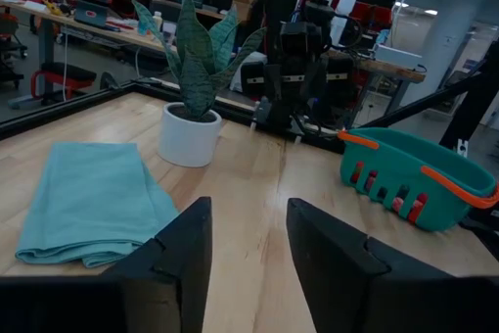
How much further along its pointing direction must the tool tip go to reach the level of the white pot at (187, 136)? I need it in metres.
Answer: 0.361 m.
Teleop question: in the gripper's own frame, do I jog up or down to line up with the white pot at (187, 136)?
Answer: Down.
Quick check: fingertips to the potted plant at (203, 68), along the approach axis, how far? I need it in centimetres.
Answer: 34.5 cm.
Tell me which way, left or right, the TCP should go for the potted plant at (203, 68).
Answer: Left.
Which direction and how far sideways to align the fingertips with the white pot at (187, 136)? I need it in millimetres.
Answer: Left 63 mm.
